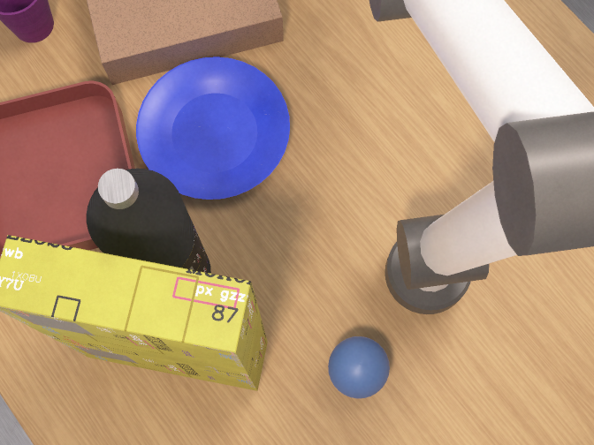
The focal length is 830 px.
**Please report the distance between the lens and the plate at x=213, y=127.**
40.1 inches.

**For the log: distance between the ball at x=358, y=367 and the surface at x=562, y=171?**
19.5 inches.

**The bottle at x=144, y=220 is how far from the plate at x=213, y=127?**
13.1 inches.

**which is deeper the box at x=134, y=311 or the ball at x=358, y=367**
The ball.

**What's the camera's distance to the bottle at x=144, y=220?**
27.8 inches.

**Need the farther of the surface at x=15, y=103 and the surface at x=562, y=171 from the camera.**
The surface at x=15, y=103.

